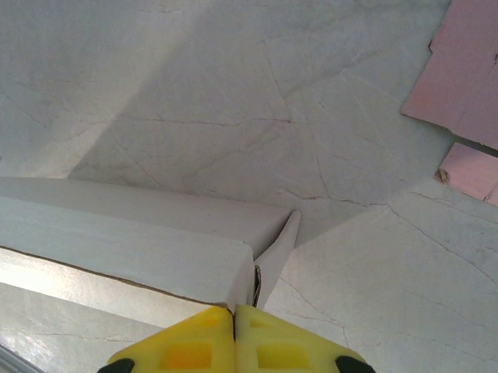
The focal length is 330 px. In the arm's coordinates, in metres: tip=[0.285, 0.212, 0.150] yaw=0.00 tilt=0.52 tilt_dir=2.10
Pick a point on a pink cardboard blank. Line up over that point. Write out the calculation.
Pink cardboard blank: pixel (467, 169)
Where the gripper would land: (285, 250)
Gap right in the image ~ 0.105 m
Gap up in the image ~ 0.050 m
Image right, in the arm's axes = (cos(yaw), sin(yaw)) = (cos(0.00), sin(0.00)) = (1.000, 0.000)
Image up, in the arm's axes = (-sin(yaw), cos(yaw)) = (0.000, 1.000)
Move = gap right * image right + gap up * image up = 0.105 * (1.000, 0.000) + 0.050 * (0.000, 1.000) = (0.105, 0.050) m
New position = tip + move = (0.285, 0.212) + (0.105, 0.050) = (0.390, 0.262) m
Distance to move = sqrt(0.105**2 + 0.050**2) = 0.116 m
Lined up already (within 0.02 m)? 0.116 >= 0.02, so no
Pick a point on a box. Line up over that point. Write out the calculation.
Box: pixel (150, 257)
Where the gripper would land: (285, 250)
Gap right in the image ~ -0.036 m
Gap up in the image ~ 0.014 m, after correcting for the viewing angle (in raw pixels, the point is below the landing spot)
Image right, in the arm's axes = (cos(yaw), sin(yaw)) = (cos(0.00), sin(0.00)) = (1.000, 0.000)
Image up, in the arm's axes = (-sin(yaw), cos(yaw)) = (0.000, 1.000)
Move = gap right * image right + gap up * image up = -0.036 * (1.000, 0.000) + 0.014 * (0.000, 1.000) = (-0.036, 0.014) m
New position = tip + move = (0.285, 0.212) + (-0.036, 0.014) = (0.249, 0.226) m
Distance to move = sqrt((-0.036)**2 + 0.014**2) = 0.039 m
Lined up already (within 0.02 m)? 0.039 >= 0.02, so no
